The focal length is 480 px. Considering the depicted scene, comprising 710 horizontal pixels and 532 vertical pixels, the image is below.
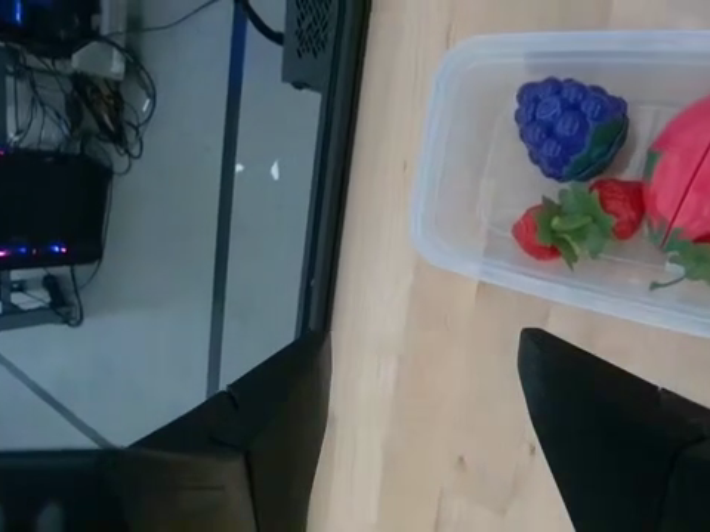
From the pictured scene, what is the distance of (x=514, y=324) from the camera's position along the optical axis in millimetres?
291

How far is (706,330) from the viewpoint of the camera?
18.8 centimetres

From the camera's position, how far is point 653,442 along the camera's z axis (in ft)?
0.196

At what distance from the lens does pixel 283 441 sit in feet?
0.233

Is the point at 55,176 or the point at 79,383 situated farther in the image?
the point at 79,383

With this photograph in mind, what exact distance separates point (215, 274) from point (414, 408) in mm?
1595

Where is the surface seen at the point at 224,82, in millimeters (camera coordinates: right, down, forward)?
(-455, -645, 1710)

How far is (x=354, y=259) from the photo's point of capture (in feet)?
1.184

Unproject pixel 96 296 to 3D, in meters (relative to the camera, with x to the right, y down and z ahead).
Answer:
(-1.249, 0.148, 2.395)

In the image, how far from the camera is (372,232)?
349mm

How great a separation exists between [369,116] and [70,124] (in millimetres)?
2407

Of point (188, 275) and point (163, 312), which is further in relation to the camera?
point (163, 312)

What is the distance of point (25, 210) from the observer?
2061mm

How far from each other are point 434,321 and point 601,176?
5.54 inches

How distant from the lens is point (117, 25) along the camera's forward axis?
1880 millimetres

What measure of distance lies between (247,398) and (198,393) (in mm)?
2049

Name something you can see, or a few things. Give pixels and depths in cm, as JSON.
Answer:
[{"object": "red strawberry", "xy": [571, 225], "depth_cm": 23.2}, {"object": "blue-purple berry", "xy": [568, 126], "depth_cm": 21.8}]

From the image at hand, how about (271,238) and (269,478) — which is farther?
(271,238)
